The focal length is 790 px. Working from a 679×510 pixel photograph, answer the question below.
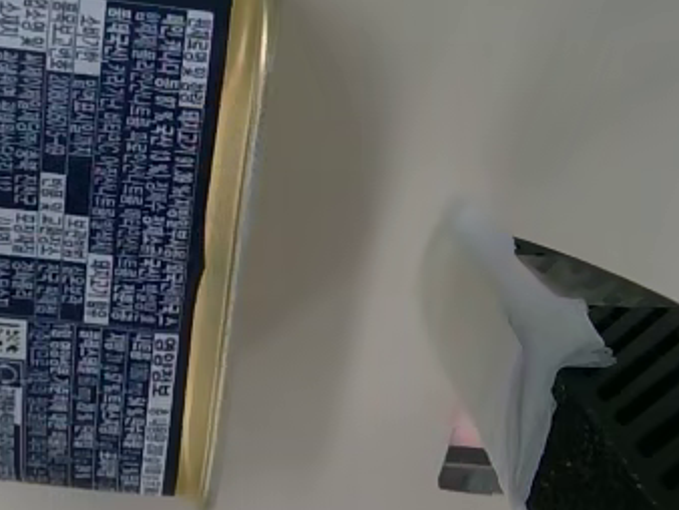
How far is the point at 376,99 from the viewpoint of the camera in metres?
0.17

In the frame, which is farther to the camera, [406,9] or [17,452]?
[406,9]

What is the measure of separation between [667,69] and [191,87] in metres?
0.12

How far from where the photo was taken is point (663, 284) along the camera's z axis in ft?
0.67

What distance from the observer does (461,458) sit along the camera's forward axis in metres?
0.21

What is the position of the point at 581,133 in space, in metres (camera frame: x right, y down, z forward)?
(0.053, -0.027, 0.185)

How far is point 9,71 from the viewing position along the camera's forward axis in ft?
0.32

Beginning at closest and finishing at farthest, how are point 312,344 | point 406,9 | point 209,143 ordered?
1. point 209,143
2. point 406,9
3. point 312,344

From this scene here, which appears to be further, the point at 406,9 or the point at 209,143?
the point at 406,9

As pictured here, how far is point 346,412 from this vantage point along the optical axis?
0.20 m

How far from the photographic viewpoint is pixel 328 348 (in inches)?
7.41

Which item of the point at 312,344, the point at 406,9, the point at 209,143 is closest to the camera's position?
the point at 209,143

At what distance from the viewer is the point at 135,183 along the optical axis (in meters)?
0.10

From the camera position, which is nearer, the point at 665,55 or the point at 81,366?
the point at 81,366

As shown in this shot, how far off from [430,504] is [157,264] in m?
0.13

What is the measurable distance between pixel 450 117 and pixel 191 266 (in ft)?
0.28

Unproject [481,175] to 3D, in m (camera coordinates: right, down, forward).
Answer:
(0.031, -0.018, 0.183)

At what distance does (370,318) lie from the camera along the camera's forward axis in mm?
188

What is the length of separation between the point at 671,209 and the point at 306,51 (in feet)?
0.32

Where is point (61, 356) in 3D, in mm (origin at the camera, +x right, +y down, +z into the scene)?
(-41, 15, 111)

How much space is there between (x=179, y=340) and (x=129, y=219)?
2.0 centimetres

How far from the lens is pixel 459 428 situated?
20.5 cm
